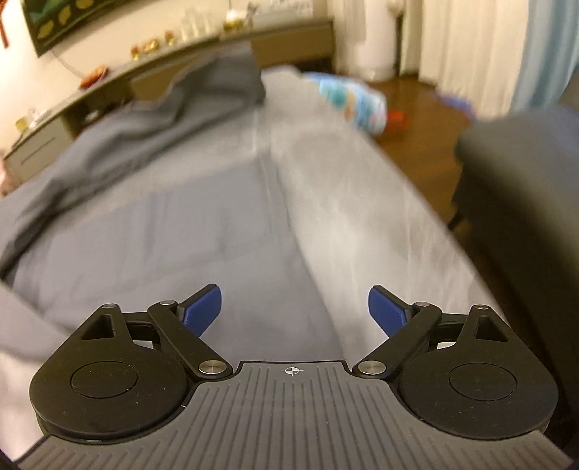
> Which is closest to the camera between the spot at pixel <330, 7> and the spot at pixel <251, 233>?
spot at pixel <251, 233>
> dist the spot at pixel <313, 282> to the spot at pixel <251, 233>? I need it in millimetres. Leave out the unit.
73
> Which has the lower depth value, the spot at pixel <313, 282> or the spot at pixel <137, 34>?
spot at pixel <313, 282>
> How far is the spot at pixel <330, 7> from the spot at pixel <141, 146>? I need it in millimetres. Leave out the unit.
1553
> How much more distant from the viewpoint is the spot at pixel <491, 250> than the spot at pixel <141, 146>? I need it in millimetres. Leave out the unit.
192
> What's the distance from my viewpoint to the spot at pixel <88, 114>? I need it in millimetres. Leave out the unit.
1262
> dist the spot at pixel <88, 114> to the spot at pixel <137, 34>? I need it in millimetres. Leave out the unit.
611
